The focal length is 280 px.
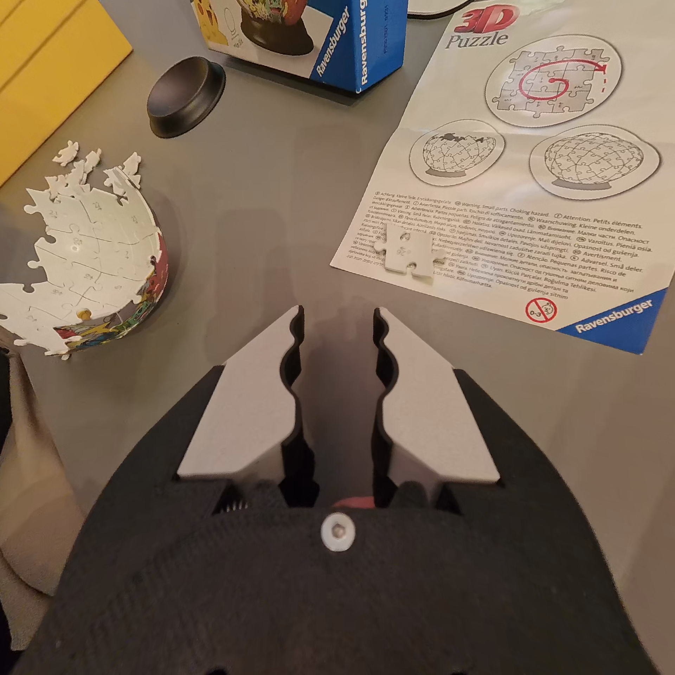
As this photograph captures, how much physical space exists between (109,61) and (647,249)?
553mm

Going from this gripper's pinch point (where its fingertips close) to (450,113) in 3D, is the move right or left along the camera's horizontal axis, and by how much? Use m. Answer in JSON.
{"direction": "right", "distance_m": 0.069}

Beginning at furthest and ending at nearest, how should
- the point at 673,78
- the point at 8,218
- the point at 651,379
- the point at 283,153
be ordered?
the point at 8,218 > the point at 283,153 > the point at 673,78 > the point at 651,379

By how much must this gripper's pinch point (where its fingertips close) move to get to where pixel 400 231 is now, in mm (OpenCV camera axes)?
(36, -46, 10)

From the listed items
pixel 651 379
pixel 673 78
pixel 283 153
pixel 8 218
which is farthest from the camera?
pixel 8 218

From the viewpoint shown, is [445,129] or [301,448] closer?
[301,448]

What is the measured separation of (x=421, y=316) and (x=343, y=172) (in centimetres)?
11.7

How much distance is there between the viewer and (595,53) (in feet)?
0.507

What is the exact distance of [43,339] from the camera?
0.183m

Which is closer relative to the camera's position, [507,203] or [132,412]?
[507,203]

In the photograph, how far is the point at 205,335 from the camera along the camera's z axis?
0.191 m

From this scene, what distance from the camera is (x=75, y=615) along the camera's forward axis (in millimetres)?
43

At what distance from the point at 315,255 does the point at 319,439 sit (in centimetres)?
11.1

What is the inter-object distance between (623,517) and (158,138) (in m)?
0.420

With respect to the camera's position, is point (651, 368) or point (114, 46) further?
point (114, 46)

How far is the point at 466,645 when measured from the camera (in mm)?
38

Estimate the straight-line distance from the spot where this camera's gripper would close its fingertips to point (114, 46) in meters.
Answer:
0.464

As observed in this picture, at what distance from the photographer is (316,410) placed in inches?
5.98

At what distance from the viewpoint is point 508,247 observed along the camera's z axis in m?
0.142

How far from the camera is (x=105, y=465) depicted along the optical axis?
18.7 centimetres

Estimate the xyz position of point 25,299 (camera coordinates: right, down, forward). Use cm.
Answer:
(-21.7, -2.7, 19.7)

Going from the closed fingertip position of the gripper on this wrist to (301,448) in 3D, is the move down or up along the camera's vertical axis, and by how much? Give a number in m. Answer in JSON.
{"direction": "down", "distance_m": 0.072}

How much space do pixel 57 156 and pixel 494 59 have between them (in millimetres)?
464

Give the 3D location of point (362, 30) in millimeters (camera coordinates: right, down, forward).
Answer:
(15, -179, 165)

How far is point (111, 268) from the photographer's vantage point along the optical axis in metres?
0.221

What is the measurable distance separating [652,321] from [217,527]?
0.168 m

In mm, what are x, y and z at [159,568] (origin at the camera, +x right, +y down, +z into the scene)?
(-28, 37, 45)
